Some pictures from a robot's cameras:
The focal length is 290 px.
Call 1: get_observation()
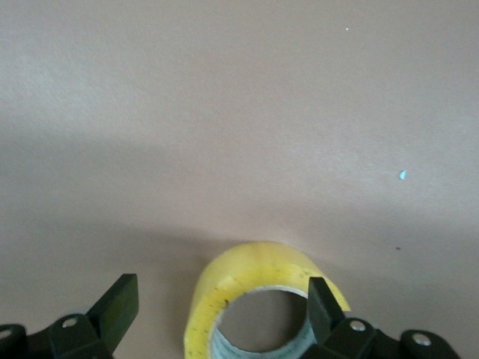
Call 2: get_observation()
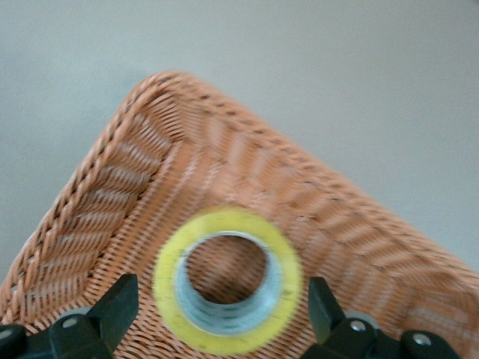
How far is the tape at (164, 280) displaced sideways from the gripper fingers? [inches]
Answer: left 1.9
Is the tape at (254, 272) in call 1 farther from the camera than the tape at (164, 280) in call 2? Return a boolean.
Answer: false
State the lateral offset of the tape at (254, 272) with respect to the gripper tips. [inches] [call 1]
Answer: right 0.7
